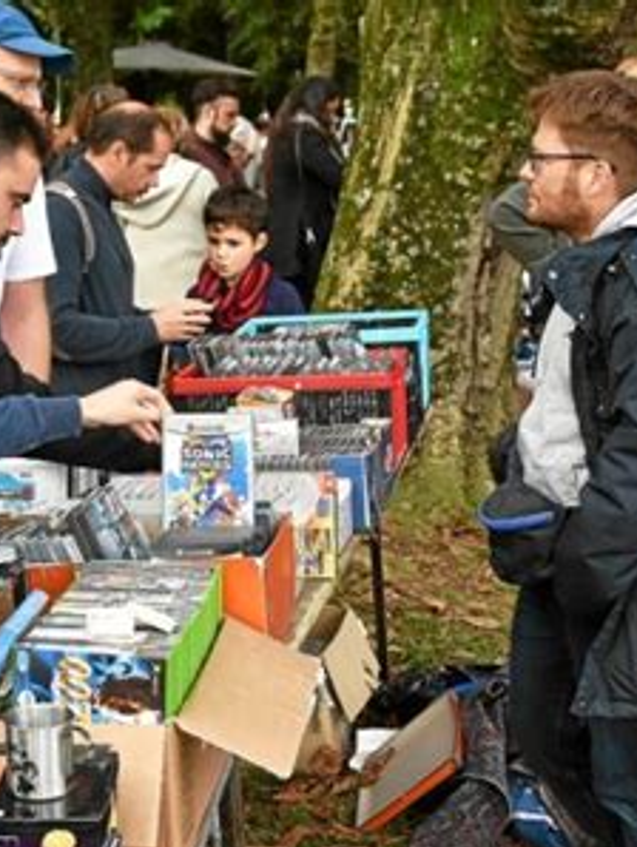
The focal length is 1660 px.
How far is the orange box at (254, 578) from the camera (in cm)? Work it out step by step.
Edges: (280, 518), (284, 641)
Actual size ≈ 22.0 cm
Apparent size = √((284 − 280)² + (641 − 518)²) = 123 px
Distance from the camera = focal length × actual size / apparent size = 1660 × 22.0 / 123 = 296.9 cm
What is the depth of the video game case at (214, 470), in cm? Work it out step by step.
Edges: (210, 413), (210, 527)
Actual size ≈ 23.2 cm
Apparent size = 527 − 413 = 114 px
Distance from the camera = focal length × actual size / apparent size = 1660 × 23.2 / 114 = 337.8 cm
